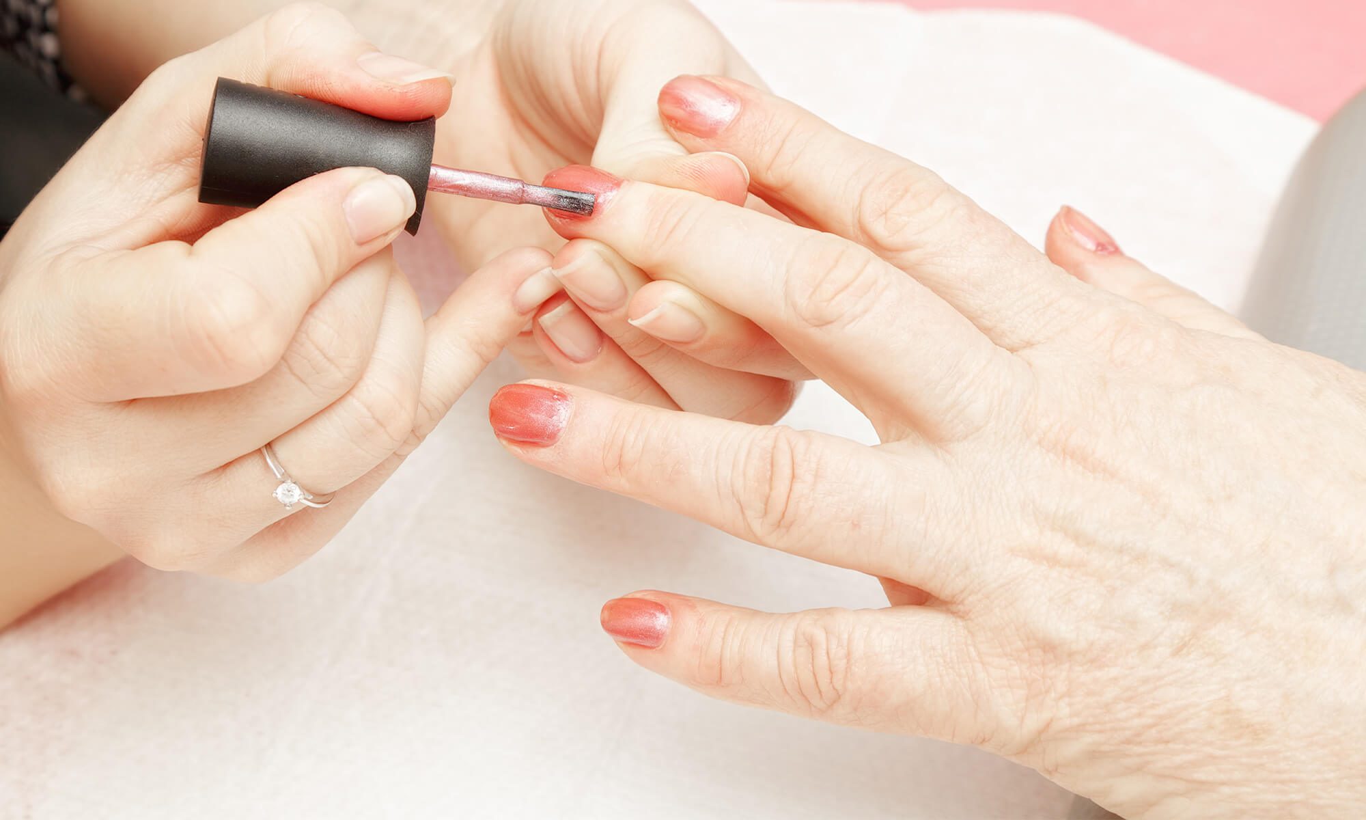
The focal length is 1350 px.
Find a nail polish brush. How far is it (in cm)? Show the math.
Pixel: (330, 141)
Opposite edges: (205, 130), (593, 195)
Apparent span = √((593 - 205)² + (195 - 130)²) = 393 px
Actual span ≈ 6.2 cm
Distance = focal length · actual span / apparent span = 1350 · 6.2 / 393 = 21.3 cm
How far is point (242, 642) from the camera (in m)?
0.28
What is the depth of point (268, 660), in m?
0.28
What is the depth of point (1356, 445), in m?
0.25
